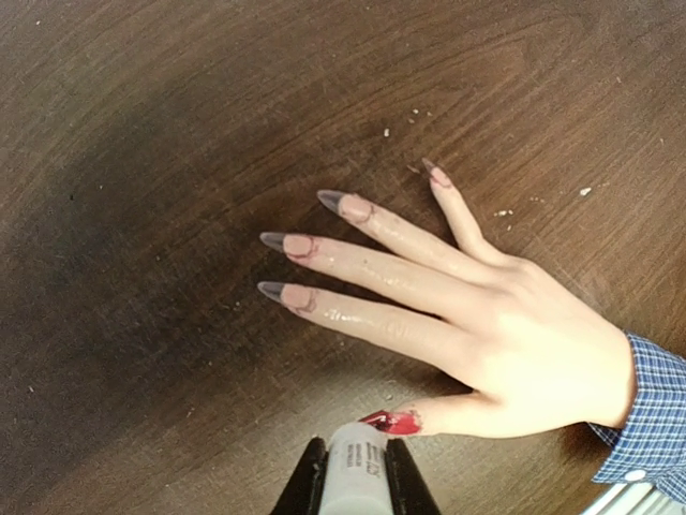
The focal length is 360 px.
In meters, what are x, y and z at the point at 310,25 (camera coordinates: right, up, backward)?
(-0.026, 0.148, -0.185)

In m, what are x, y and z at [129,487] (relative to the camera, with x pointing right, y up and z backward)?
(-0.140, -0.137, -0.168)

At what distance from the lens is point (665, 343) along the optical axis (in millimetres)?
181

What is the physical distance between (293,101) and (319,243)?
0.308 feet

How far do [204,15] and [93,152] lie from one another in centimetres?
11.4

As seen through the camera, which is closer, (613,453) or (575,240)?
(613,453)

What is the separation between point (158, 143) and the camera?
0.588ft

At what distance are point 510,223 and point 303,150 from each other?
11.7 centimetres

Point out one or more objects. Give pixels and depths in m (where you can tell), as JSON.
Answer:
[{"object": "blue checked sleeve", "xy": [654, 420]}, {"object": "white brush cap", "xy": [356, 476], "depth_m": 0.071}]

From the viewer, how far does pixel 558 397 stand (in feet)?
0.459

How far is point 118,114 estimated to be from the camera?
0.180 m

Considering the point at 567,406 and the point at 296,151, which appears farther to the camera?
the point at 296,151

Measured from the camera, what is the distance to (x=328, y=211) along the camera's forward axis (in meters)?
0.180

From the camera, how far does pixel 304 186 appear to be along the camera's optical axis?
18.0 centimetres

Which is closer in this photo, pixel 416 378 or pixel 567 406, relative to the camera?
pixel 567 406

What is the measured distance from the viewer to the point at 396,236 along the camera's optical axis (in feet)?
0.491

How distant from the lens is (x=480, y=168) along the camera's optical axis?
0.183 m

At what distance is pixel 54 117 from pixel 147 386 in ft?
0.646
